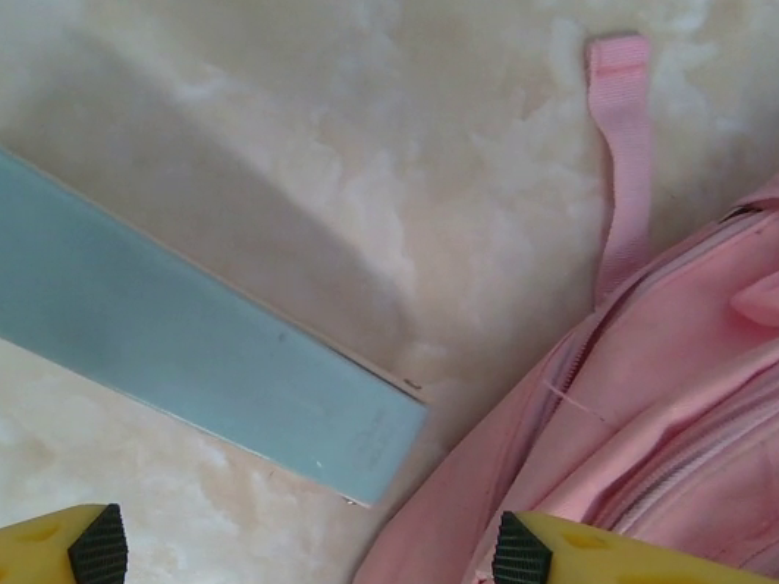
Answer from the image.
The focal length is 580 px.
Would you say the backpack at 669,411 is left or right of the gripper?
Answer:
Right
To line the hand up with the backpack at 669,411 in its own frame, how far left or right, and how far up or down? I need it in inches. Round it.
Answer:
4 in to the right; 1 in down
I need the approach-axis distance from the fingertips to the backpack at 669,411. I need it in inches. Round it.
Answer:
3 in
